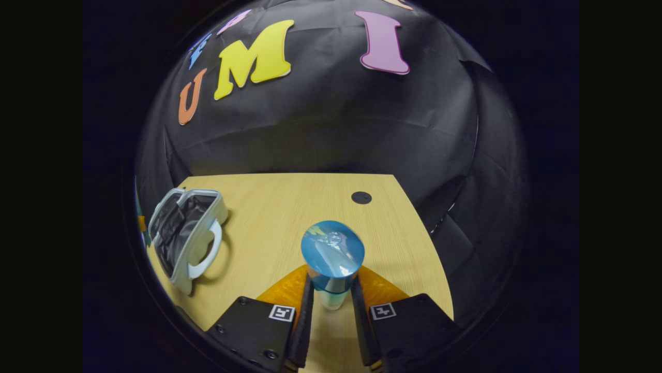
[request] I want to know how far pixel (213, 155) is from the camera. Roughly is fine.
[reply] 55 centimeters.
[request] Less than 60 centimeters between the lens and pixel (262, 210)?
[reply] Yes.
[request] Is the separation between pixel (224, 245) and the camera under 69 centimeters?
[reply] Yes.
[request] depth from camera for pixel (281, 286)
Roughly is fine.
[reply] 9 centimeters.
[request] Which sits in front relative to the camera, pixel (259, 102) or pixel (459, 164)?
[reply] Pixel (259, 102).
